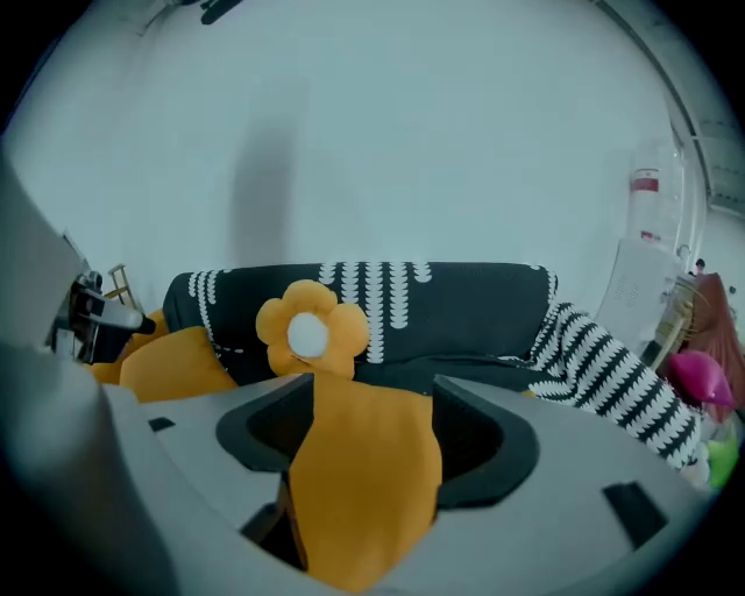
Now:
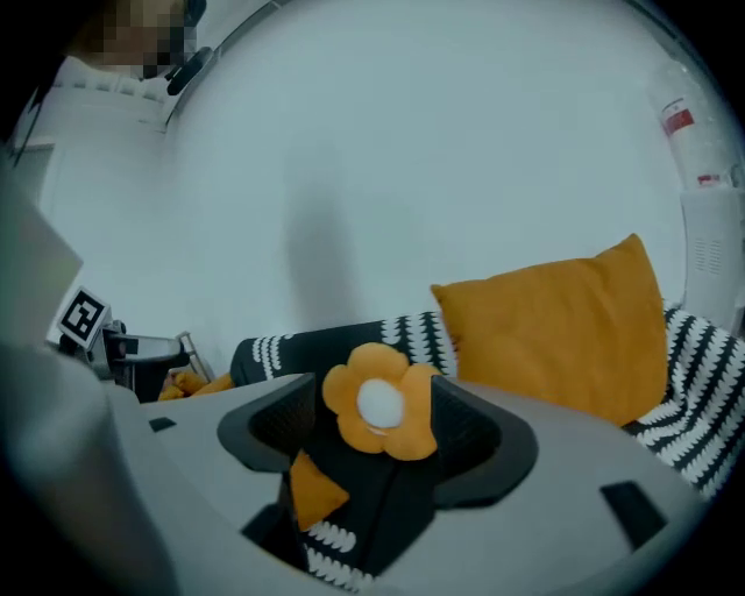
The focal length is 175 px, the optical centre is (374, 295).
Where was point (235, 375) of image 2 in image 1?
[168, 310]
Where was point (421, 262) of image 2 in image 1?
[365, 218]
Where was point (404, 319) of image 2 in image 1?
[341, 264]
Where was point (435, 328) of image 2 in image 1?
[367, 275]
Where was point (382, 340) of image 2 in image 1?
[318, 279]
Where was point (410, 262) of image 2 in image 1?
[355, 216]
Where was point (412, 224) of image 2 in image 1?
[366, 182]
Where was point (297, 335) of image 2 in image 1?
[235, 270]
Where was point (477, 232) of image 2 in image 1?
[419, 204]
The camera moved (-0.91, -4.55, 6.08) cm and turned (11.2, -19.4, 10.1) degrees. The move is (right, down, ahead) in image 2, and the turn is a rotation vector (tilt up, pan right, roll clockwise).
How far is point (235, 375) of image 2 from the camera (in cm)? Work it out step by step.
In image 1: (168, 310)
Lens distortion: too large to triangulate
Depth: about 65.6 cm
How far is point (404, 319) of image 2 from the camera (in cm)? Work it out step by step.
In image 1: (341, 264)
Lens distortion: small
Without the rotation = (341, 264) rotated by (-11.2, 19.4, -10.1) degrees = (399, 300)
Parallax in y = 300 - 319 = -19 px
Pixels from centre = 300 - 295 = 5 px
Depth = (focal length * move down - pixels from centre * move ahead) / parallax = (175 * (-4.55) - 5 * 6.08) / (-19) = (-796.25 - 30.4) / (-19) = -826.65 / (-19) = 43.5 cm
